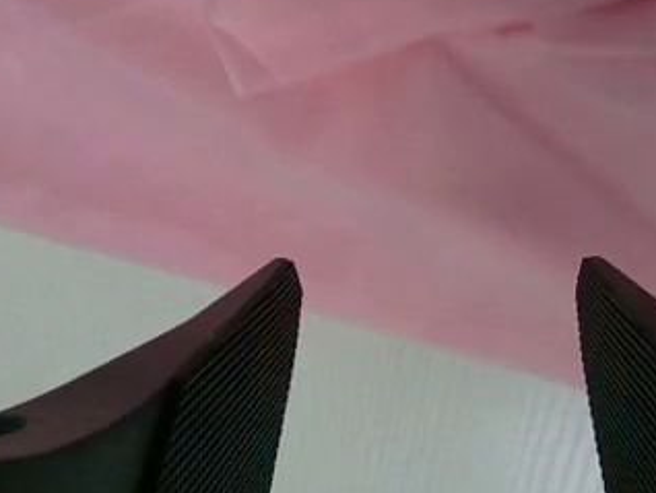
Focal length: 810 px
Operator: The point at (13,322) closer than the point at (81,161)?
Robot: no
